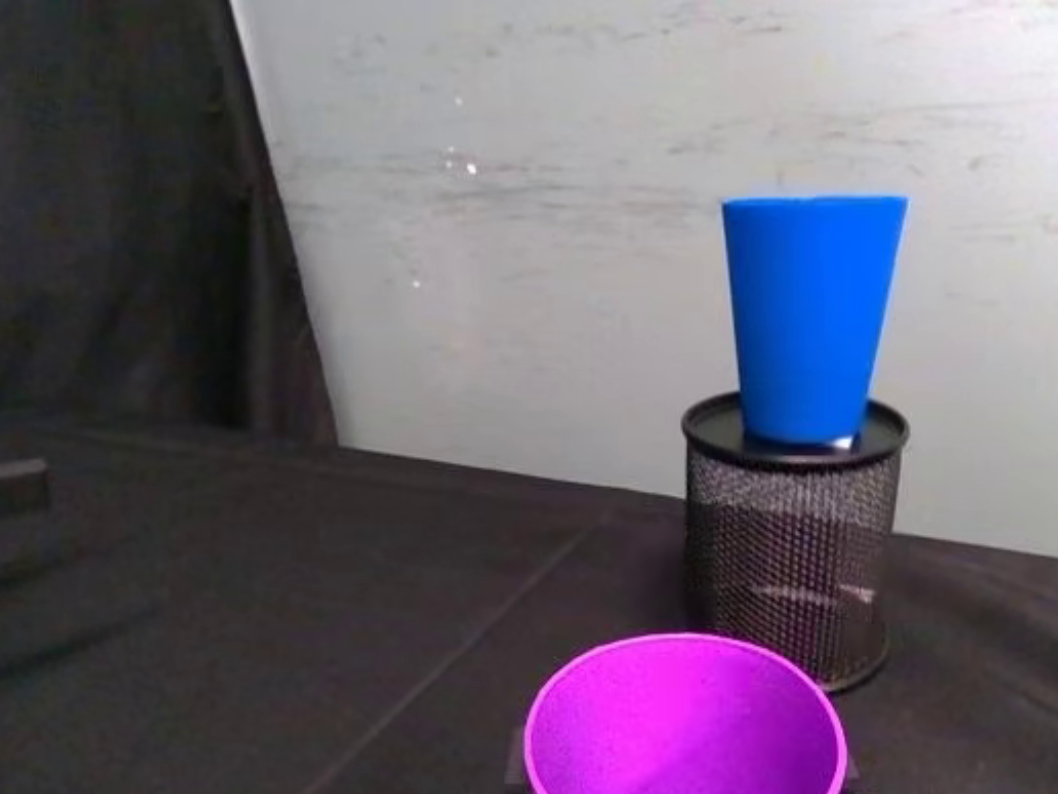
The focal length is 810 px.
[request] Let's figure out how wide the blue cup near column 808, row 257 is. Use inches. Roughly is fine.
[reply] 2 in.
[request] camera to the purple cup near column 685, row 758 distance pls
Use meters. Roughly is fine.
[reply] 0.16 m.
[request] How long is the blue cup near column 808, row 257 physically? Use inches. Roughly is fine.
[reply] 3 in.
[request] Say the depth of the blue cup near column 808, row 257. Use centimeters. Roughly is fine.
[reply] 26 cm.
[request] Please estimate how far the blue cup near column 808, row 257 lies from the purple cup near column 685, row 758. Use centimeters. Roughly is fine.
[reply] 17 cm.
